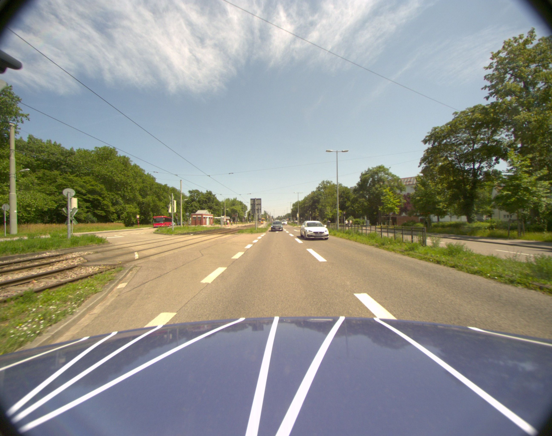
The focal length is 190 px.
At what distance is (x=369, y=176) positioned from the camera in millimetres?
41654

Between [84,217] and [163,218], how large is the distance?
49.4ft

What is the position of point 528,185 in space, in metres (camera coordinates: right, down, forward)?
(17.00, -2.35, 13.10)

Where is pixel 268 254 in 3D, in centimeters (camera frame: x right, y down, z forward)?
(-41, 165, 927)

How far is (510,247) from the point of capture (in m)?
11.1

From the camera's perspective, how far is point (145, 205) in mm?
70954

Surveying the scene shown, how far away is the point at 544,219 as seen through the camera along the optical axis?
593 inches

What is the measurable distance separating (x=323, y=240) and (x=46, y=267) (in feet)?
46.1

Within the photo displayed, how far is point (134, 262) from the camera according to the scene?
742 cm

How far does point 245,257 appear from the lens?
28.1 ft

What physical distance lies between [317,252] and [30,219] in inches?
1424

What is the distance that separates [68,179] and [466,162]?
6644cm

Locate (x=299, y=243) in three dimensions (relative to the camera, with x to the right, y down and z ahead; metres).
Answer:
(1.48, 1.59, 13.03)

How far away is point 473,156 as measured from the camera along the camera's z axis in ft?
70.9

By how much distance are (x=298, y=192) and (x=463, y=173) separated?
32.9 metres

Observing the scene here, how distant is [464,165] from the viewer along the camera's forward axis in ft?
72.9

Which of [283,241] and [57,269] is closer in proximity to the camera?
[57,269]

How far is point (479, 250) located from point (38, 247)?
848 inches

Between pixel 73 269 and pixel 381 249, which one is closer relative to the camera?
pixel 73 269

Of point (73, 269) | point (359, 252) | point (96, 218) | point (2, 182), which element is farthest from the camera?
point (96, 218)

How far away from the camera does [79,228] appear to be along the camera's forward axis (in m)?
25.9

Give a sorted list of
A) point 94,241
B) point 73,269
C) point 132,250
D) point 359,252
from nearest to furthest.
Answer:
point 73,269, point 359,252, point 132,250, point 94,241

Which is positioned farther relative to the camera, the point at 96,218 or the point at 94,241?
the point at 96,218
